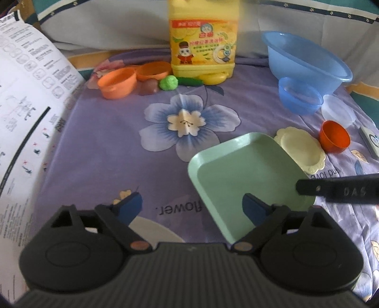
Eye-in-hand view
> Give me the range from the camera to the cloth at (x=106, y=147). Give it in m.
In camera coordinates, the cloth at (x=106, y=147) has a depth of 0.263 metres.
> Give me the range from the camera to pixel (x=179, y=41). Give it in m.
In camera coordinates, pixel (x=179, y=41) has a depth of 0.315 metres.
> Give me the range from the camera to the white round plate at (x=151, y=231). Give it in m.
In camera coordinates, the white round plate at (x=151, y=231) has a depth of 0.163 metres.
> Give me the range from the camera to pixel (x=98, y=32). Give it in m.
In camera coordinates, pixel (x=98, y=32) has a depth of 0.361 metres.
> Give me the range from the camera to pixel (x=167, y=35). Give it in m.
In camera coordinates, pixel (x=167, y=35) has a depth of 0.388 metres.
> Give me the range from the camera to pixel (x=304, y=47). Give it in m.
In camera coordinates, pixel (x=304, y=47) has a depth of 0.404 metres.
